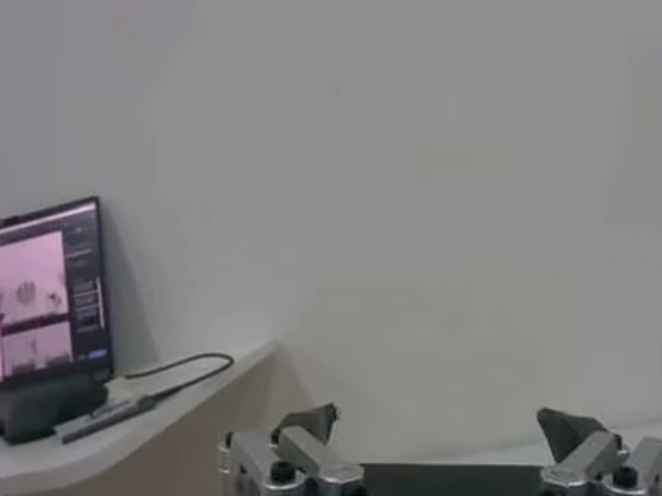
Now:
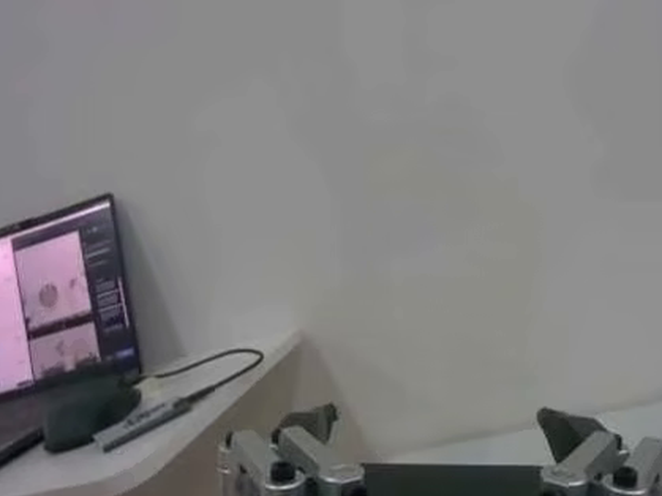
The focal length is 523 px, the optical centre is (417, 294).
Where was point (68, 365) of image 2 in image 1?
[40, 363]
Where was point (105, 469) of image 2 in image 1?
[62, 459]
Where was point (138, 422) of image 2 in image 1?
[100, 416]
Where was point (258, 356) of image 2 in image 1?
[228, 360]
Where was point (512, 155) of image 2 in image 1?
[489, 180]
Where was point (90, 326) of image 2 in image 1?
[65, 325]
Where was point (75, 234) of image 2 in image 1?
[58, 234]
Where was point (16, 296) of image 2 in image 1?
out of view
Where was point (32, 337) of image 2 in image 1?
[5, 333]
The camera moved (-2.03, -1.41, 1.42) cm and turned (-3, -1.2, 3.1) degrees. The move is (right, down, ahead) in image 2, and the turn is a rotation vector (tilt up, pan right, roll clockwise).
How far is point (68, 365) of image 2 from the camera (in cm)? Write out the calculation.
Match in image 1: (40, 363)
Lens distortion: small
Corrected for the turn = (40, 363) rotated by (3, 1.2, -3.1) degrees = (62, 354)
Parallax in y = 354 - 365 = -11 px
Pixels from centre = 354 - 294 = 60 px
Depth = (focal length * move down - pixels from centre * move ahead) / parallax = (523 * (-1.41) - 60 * 1.42) / (-11) = (-737.43 - 85.2) / (-11) = -822.63 / (-11) = 74.8 cm
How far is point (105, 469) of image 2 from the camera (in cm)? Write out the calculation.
Match in image 1: (62, 459)
Lens distortion: small
Corrected for the turn = (62, 459) rotated by (3, 1.2, -3.1) degrees = (92, 445)
Parallax in y = 445 - 469 = -24 px
Pixels from centre = 445 - 294 = 151 px
Depth = (focal length * move down - pixels from centre * move ahead) / parallax = (523 * (-1.41) - 151 * 1.42) / (-24) = (-737.43 - 214.42) / (-24) = -951.85 / (-24) = 39.7 cm
